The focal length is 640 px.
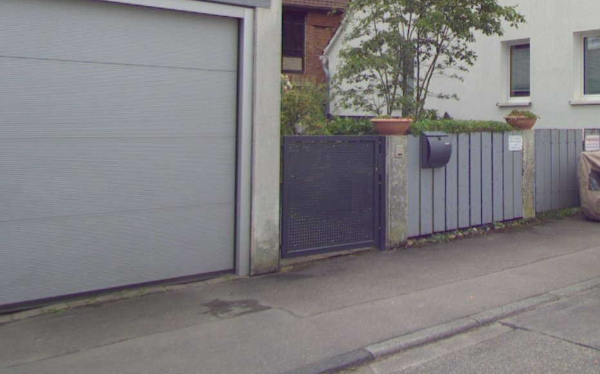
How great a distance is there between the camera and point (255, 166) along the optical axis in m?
6.37

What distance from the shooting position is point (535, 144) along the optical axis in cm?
855

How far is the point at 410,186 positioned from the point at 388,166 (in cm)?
43

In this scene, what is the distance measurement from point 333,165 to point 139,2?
8.07ft

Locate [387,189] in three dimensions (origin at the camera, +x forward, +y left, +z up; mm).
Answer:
(7204, -996, -33)

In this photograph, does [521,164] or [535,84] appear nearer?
[521,164]

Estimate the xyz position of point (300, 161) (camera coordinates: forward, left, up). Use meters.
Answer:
(6.75, -0.02, 0.26)

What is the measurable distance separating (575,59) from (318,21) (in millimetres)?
19826

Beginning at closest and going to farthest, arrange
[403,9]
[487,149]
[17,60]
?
1. [17,60]
2. [487,149]
3. [403,9]

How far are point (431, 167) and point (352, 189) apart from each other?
1.10m

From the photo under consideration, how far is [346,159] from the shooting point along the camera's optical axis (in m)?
6.99

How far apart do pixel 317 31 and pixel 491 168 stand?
899 inches

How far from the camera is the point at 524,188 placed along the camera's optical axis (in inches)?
333

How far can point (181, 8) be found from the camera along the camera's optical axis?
233 inches

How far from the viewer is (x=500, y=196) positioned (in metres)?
8.22

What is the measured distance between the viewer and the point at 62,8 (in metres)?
5.51

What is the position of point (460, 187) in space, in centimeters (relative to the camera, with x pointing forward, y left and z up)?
(785, -200, -3)

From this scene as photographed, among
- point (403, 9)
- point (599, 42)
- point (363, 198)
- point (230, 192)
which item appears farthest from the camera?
point (599, 42)

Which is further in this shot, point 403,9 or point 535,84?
point 535,84

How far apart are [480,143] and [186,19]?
3.96 meters

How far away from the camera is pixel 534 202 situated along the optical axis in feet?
28.3

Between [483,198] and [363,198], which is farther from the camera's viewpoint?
[483,198]

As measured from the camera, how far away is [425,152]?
292 inches
